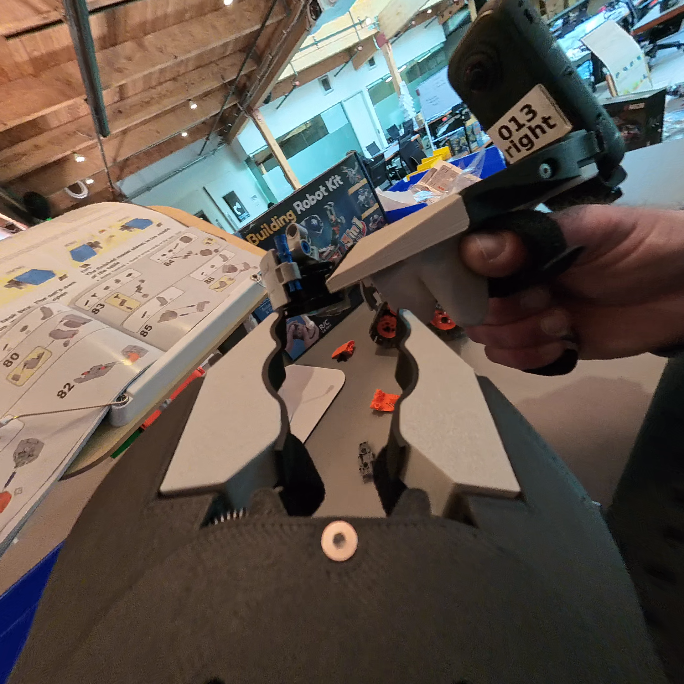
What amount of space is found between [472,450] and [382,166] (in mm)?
4469

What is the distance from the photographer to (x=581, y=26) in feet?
12.377

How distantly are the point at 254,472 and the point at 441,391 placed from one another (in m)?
0.056

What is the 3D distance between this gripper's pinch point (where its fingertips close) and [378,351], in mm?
274

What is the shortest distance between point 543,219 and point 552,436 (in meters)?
0.181

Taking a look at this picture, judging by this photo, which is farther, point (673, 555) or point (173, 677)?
point (673, 555)

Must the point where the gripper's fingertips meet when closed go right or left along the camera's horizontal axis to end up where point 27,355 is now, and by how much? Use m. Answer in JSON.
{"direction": "left", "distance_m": 0.265}

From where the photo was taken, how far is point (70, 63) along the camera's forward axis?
10.187 feet

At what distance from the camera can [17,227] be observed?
391.8 cm

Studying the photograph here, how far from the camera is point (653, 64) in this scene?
293.7cm

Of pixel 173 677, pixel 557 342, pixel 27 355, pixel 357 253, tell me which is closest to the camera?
pixel 173 677

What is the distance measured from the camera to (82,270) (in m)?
0.322

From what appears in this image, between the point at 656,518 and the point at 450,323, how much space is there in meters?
0.242

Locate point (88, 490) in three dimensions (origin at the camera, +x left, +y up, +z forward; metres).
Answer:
(0.476, -0.279, 0.538)

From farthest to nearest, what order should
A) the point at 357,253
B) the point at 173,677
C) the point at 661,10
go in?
the point at 661,10 > the point at 357,253 > the point at 173,677

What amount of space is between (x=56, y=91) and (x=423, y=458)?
512.3 centimetres

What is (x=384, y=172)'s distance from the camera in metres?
3.816

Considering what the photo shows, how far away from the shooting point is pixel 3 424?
210 millimetres

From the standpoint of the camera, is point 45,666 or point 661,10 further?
point 661,10

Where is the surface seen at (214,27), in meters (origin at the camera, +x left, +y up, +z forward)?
(1.671, 4.113, 3.755)

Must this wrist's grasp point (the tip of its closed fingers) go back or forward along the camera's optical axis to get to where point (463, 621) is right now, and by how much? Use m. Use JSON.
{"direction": "back", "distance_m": 0.111}

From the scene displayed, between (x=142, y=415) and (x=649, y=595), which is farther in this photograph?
(x=142, y=415)

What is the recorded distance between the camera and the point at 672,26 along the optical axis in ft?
5.557

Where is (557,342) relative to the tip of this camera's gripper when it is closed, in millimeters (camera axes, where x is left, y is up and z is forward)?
(-121, -16, 10)

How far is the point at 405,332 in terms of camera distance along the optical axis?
114 mm

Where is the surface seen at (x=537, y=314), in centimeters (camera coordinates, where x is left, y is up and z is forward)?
(-10.7, 1.5, 15.7)

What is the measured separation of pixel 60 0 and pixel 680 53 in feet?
18.814
